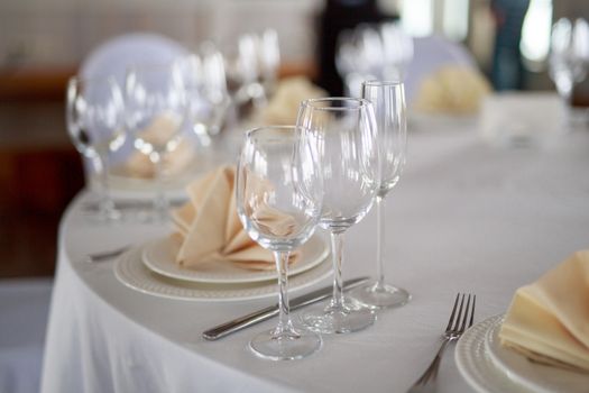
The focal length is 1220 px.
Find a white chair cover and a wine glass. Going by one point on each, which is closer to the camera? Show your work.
White chair cover: pixel (122, 61), depth: about 263.7 cm
Wine glass: pixel (342, 192), depth: about 120.4 cm
Compare the depths: 120.4 < 263.7
Closer to the camera: wine glass
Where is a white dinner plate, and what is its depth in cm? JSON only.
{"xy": [204, 290], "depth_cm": 132.8}
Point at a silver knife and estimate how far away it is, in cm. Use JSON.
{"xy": [274, 310], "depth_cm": 126.4}
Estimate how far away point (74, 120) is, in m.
1.667
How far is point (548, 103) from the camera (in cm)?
211.1
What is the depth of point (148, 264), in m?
1.384
